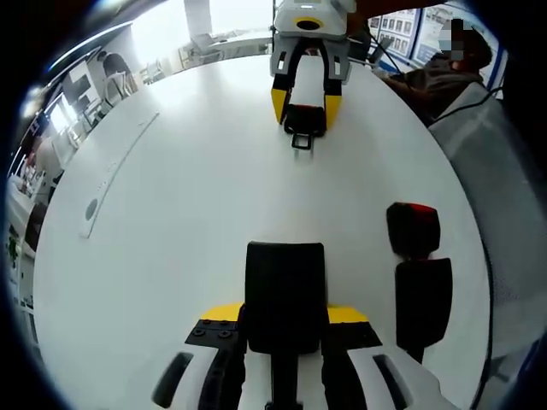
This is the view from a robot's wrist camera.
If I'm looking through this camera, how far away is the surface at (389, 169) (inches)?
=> 7.4 in
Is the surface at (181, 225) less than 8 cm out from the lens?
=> no
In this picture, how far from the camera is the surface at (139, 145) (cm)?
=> 23.1 cm
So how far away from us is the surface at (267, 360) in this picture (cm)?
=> 10.6 cm
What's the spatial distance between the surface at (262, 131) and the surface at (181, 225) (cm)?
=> 15.4 cm
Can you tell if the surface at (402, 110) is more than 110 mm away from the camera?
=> yes
